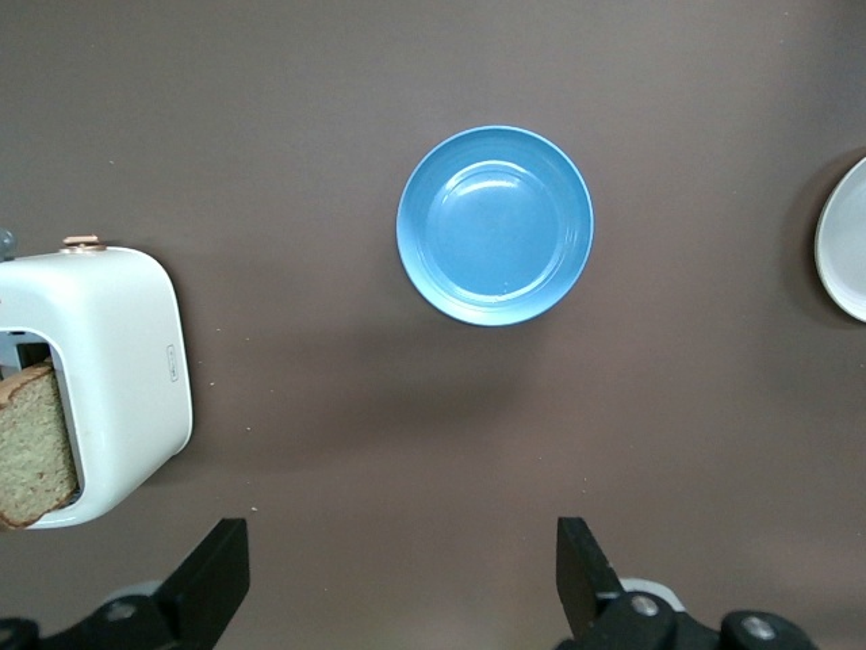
> With 12 o'clock as straight ahead, which is closer to the direction of the toaster for a viewer in front of the camera looking back at it: 9 o'clock or 3 o'clock?
3 o'clock
> Which side edge of the image, left or right, would the toaster reach first if pushed sideways along the shortest route out?
left
